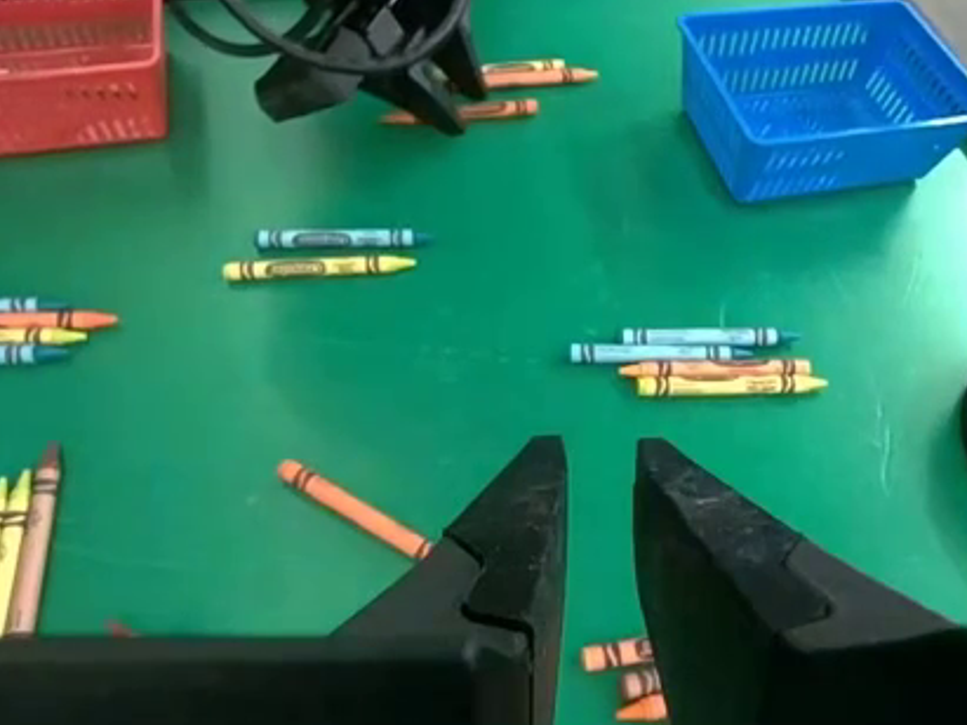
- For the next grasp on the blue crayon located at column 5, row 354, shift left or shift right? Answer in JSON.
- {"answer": "left"}
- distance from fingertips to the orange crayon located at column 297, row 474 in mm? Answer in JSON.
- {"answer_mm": 238}
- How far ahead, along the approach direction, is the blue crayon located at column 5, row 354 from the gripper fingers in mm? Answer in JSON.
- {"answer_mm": 217}
